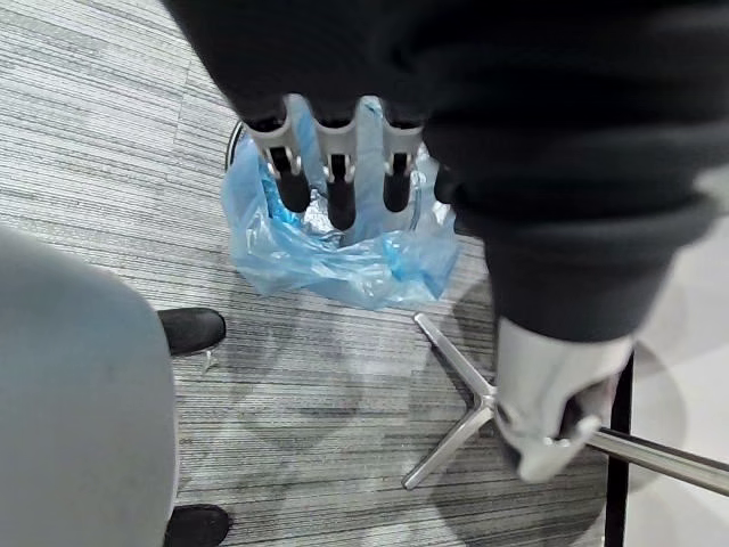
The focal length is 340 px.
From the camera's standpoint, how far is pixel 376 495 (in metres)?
0.632

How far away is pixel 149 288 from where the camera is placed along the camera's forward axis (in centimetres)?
49.8

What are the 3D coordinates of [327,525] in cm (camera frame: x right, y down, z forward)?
(-8.0, 41.9, 59.2)

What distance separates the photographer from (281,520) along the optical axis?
1.838 feet

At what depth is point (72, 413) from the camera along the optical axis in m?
0.133

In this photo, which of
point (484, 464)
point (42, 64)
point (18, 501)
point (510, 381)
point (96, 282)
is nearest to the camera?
point (510, 381)

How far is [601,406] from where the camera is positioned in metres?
0.066

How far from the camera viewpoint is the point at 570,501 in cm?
83.3

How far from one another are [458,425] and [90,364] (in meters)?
0.657

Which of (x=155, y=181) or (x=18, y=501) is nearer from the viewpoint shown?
(x=18, y=501)

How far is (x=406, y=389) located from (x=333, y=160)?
59.2 centimetres

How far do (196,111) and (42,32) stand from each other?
214 mm

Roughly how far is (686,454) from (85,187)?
0.836 meters

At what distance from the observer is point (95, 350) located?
149 millimetres

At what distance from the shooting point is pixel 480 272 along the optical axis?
2.482 feet

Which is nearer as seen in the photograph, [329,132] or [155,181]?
[329,132]

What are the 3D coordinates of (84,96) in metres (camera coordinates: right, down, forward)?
(-0.408, -0.263, 0.482)

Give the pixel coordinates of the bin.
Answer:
(341,245)
